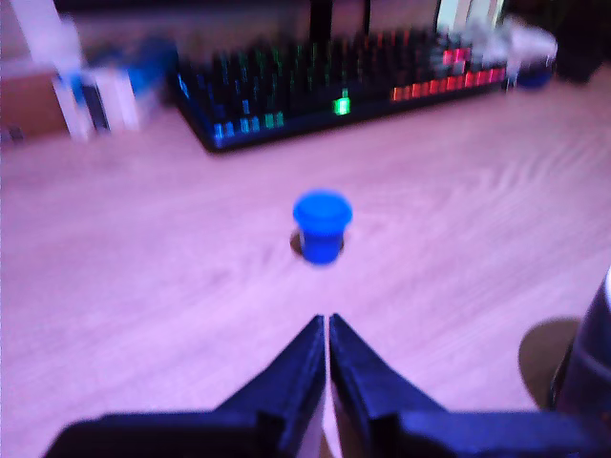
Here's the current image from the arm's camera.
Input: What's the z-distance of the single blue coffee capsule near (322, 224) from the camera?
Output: Its depth is about 25.2 centimetres.
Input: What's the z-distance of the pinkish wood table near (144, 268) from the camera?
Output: Its depth is about 27.6 centimetres.
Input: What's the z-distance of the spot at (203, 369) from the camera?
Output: Its depth is about 22.1 centimetres.
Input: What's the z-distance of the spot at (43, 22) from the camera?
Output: Its depth is about 40.0 centimetres.
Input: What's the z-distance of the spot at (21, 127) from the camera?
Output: Its depth is about 38.3 centimetres.
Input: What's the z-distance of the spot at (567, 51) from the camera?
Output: Its depth is about 53.7 centimetres.
